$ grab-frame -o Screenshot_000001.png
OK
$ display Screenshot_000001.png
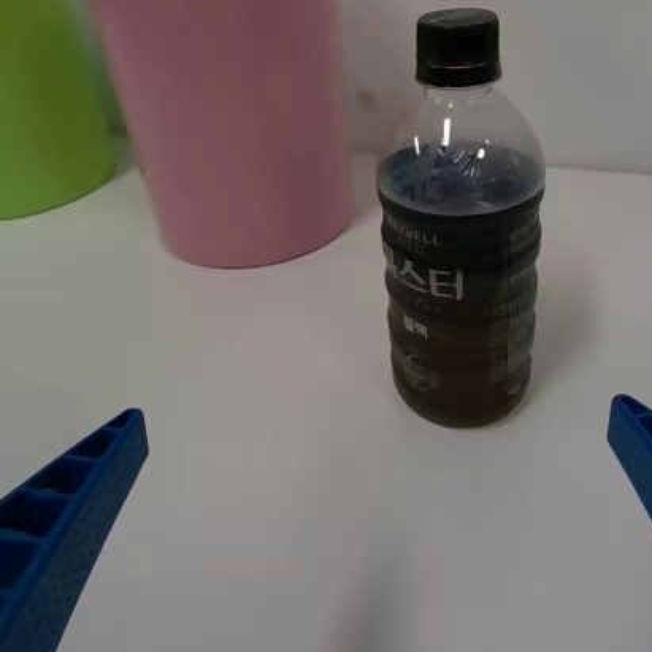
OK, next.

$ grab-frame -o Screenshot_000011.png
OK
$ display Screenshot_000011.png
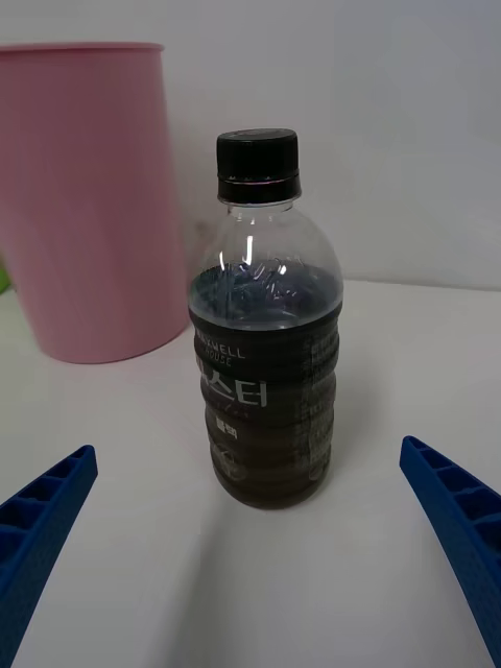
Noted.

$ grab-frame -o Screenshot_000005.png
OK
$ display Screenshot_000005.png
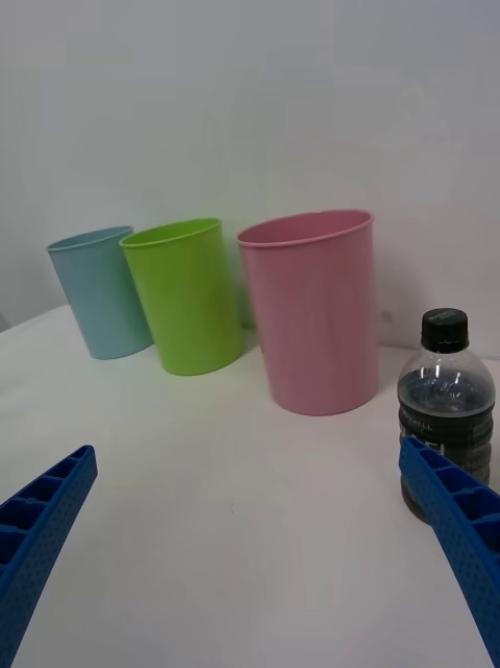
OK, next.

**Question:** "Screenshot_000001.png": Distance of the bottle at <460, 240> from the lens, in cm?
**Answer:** The depth is 23.7cm.

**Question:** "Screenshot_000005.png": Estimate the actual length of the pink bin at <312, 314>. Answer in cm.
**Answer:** Roughly 26.5cm.

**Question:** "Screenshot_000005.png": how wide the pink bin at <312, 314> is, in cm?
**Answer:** I'd put it at 14.4cm.

